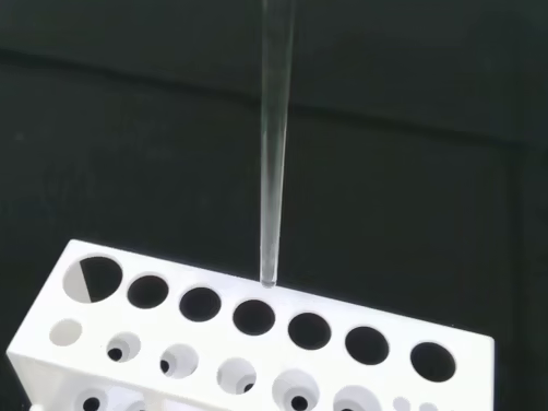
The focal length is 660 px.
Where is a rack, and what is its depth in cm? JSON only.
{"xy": [254, 335], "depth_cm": 34.9}
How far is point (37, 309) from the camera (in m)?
0.344
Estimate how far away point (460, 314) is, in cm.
44.1
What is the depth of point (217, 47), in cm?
65.0
